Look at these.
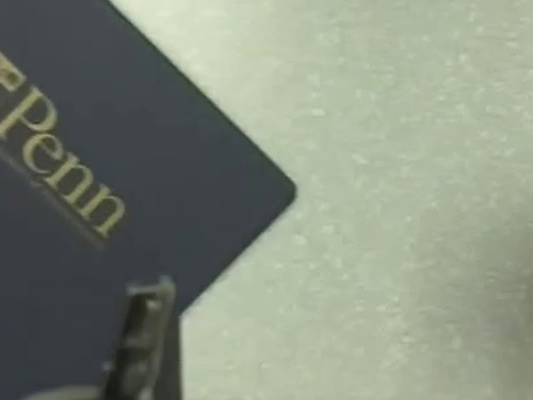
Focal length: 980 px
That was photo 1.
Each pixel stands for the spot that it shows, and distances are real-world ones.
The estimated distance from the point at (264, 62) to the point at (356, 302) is 148 mm.
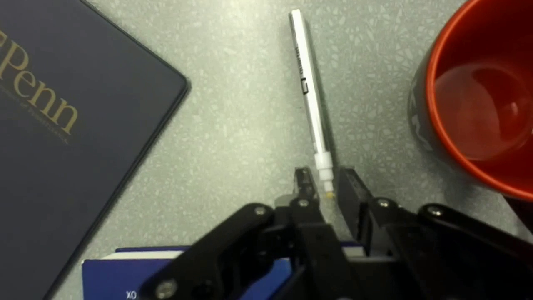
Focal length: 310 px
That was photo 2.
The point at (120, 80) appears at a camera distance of 248 mm.
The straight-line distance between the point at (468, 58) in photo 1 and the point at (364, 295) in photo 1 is 148 mm.
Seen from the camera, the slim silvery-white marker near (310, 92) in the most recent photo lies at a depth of 208 mm.
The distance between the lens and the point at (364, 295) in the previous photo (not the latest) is 565 mm.
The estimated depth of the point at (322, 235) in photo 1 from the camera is 565 mm.
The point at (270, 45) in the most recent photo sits 225 mm from the camera.
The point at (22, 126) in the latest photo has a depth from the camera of 265 mm.
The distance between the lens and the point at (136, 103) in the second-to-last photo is 555 mm.
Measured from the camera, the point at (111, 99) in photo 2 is 250 mm away.
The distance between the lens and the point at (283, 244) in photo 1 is 565 mm.
